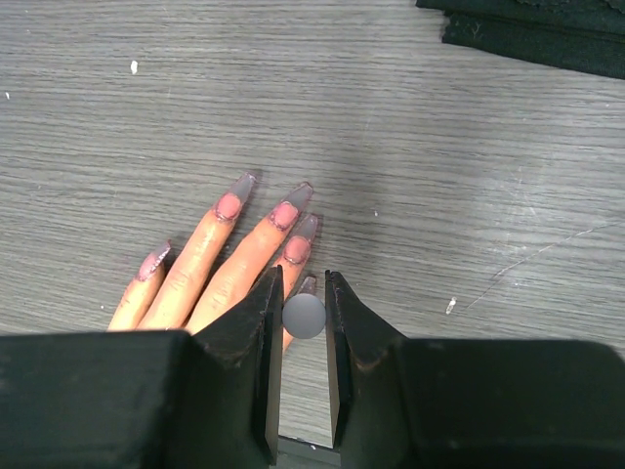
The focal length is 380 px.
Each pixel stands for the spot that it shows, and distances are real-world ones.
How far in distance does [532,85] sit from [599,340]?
11.0cm

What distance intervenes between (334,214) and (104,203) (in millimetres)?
126

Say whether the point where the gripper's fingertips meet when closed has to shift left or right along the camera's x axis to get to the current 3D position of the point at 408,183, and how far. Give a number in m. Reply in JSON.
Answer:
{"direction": "right", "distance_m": 0.043}

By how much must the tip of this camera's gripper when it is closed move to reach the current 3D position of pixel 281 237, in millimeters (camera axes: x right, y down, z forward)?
(-12, -16, 22)

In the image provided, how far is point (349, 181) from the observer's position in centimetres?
17.0

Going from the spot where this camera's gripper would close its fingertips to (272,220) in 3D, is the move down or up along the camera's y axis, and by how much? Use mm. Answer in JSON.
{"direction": "up", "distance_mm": 24}

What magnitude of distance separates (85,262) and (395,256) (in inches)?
6.81

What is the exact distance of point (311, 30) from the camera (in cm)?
15.8

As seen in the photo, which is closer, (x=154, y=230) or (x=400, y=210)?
(x=400, y=210)

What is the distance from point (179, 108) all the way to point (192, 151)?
0.021m

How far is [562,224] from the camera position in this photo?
0.504 ft

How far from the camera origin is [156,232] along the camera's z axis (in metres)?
0.200

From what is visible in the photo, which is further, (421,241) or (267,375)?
(421,241)

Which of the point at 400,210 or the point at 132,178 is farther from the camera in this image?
the point at 132,178

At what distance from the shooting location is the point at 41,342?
0.112 feet

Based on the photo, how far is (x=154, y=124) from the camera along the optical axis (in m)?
0.185

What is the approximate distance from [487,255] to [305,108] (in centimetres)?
10.1

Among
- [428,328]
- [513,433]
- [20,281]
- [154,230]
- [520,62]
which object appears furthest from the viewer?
[20,281]

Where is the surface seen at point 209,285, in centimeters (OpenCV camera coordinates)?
(-4.8, 2.4, 17.5)

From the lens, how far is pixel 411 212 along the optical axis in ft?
0.546

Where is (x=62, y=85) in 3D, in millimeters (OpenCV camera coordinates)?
(-128, -75, 192)

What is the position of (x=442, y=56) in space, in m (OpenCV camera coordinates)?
(0.051, -0.070, 0.149)

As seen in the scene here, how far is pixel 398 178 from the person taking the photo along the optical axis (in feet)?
0.539

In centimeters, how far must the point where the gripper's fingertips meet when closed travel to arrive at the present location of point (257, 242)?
3.3

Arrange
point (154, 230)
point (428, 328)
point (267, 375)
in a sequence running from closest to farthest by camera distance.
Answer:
point (267, 375), point (428, 328), point (154, 230)

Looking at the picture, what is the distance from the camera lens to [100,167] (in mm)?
199

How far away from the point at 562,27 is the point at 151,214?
0.193 metres
